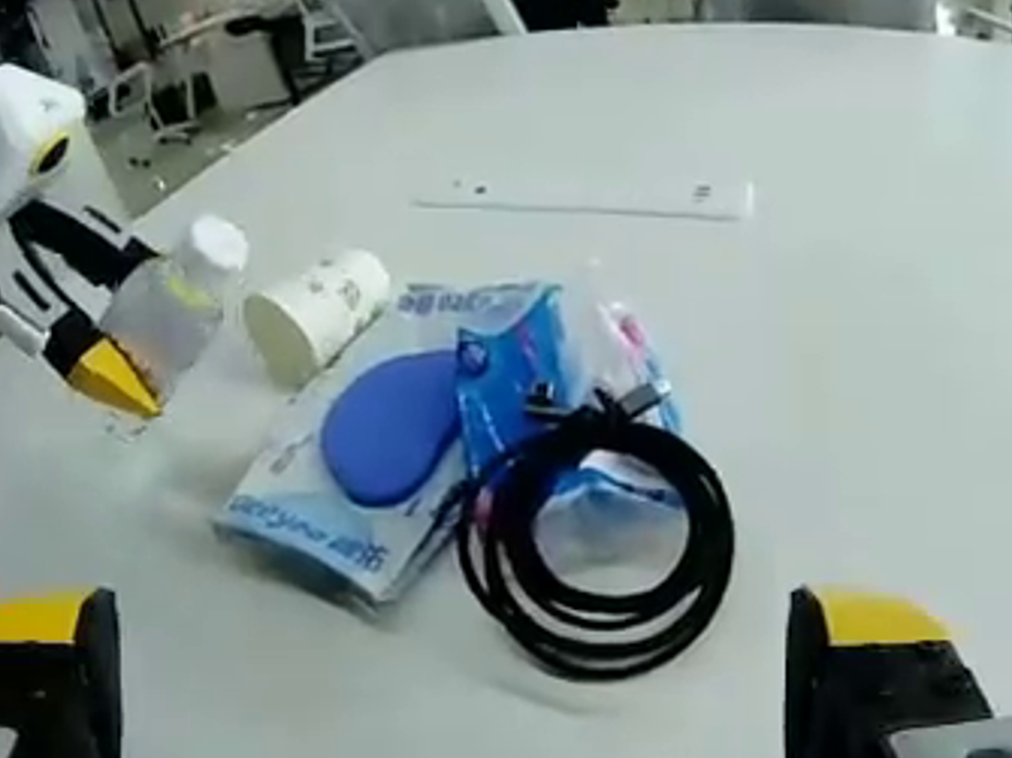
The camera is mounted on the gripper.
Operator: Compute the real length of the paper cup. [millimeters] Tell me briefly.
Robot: Roughly 100 mm.
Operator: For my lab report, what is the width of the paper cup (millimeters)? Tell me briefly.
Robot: Something like 56 mm.
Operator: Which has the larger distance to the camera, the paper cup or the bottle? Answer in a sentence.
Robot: It's the paper cup.
